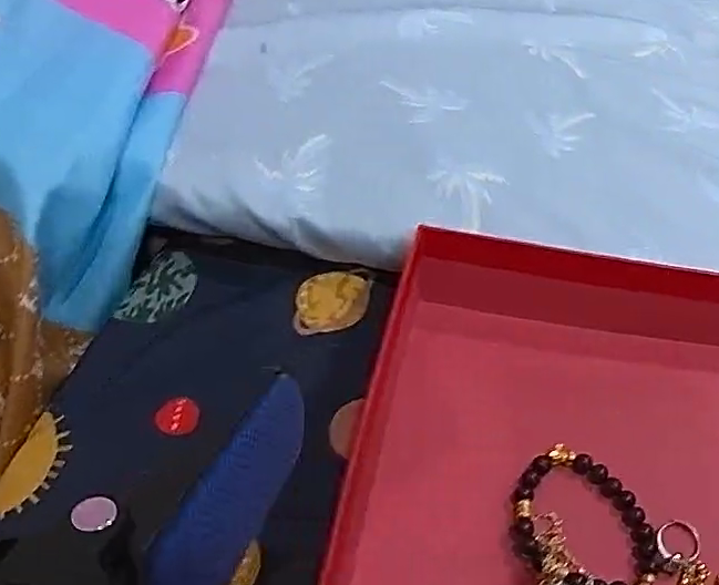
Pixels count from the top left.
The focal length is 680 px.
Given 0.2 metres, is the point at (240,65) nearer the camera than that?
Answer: No
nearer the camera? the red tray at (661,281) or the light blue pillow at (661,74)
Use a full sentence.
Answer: Comparing how far the red tray at (661,281) and the light blue pillow at (661,74) are from the camera, the nearer is the red tray.
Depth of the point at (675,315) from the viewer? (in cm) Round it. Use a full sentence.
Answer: The camera is separated from the point at (675,315) by 29 centimetres.
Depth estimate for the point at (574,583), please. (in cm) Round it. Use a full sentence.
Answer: The z-distance from the camera to the point at (574,583) is 22 centimetres.
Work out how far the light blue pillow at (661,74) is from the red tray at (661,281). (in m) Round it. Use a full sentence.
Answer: The estimated distance from the red tray at (661,281) to the light blue pillow at (661,74) is 0.21 metres.
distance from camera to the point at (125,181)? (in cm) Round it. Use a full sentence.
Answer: From where the picture was taken, the point at (125,181) is about 33 centimetres away.
